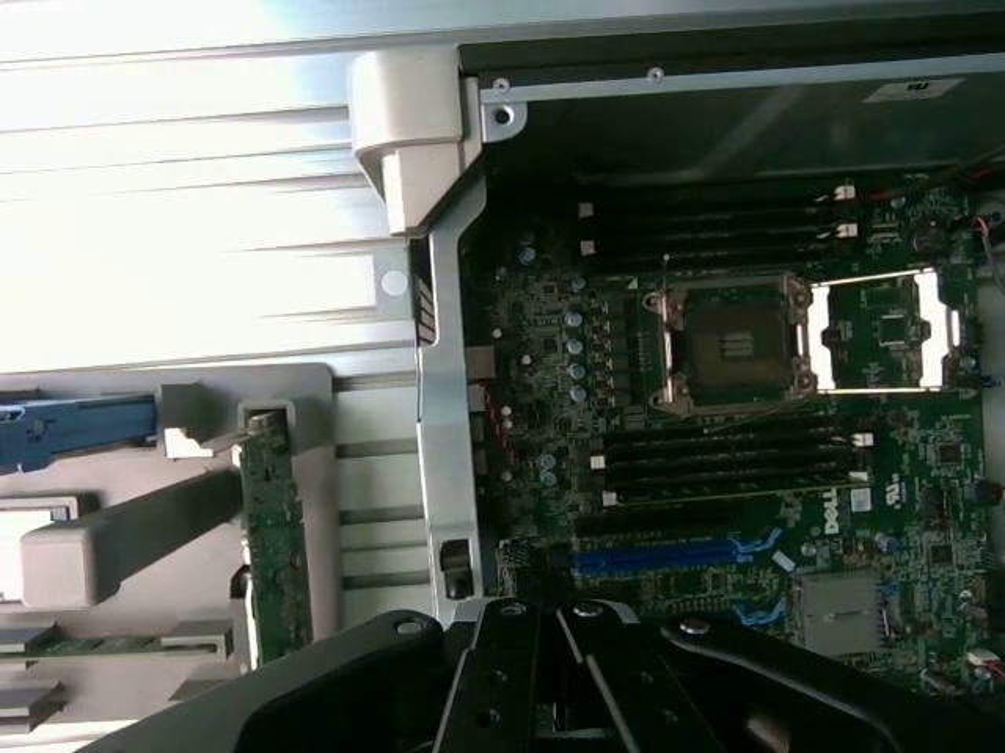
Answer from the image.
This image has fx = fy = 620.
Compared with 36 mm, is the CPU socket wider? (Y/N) Y
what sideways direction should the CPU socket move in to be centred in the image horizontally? Left
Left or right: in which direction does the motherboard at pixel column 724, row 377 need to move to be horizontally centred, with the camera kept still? Left
